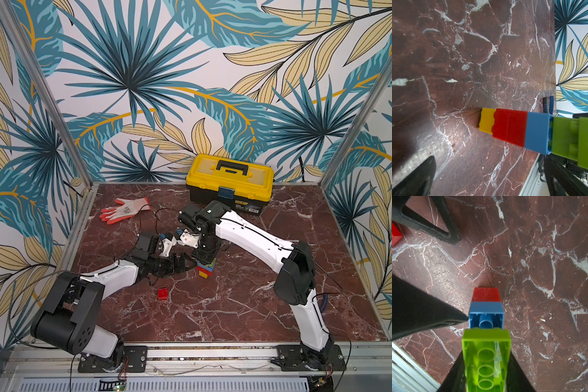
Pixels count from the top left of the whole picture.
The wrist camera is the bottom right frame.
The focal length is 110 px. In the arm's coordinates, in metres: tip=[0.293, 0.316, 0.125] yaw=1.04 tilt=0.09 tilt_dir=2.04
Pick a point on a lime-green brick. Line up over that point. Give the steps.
Lime-green brick: at (486, 358)
Spot straight below the gripper: (486, 355)
Gap right in the image ≈ 0.000 m
Gap up in the image ≈ 0.013 m, after correcting for the viewing angle (in raw pixels, the point is below the landing spot)
Image right, in the arm's axes = (cos(yaw), sin(yaw)) = (cos(1.04), sin(1.04)) = (0.506, 0.862)
Image up, in the arm's axes = (-sin(yaw), cos(yaw)) = (-0.862, 0.506)
Move = gap right × image right + gap up × image up = 0.000 × (0.506, 0.862) + 0.013 × (-0.862, 0.506) = (-0.011, 0.007) m
Target = tip + move = (0.293, 0.316) + (-0.011, 0.007) = (0.282, 0.323) m
Distance to move = √((-0.011)² + 0.007²) = 0.013 m
Lined up before moving (within 0.02 m)? 0.013 < 0.02, so yes
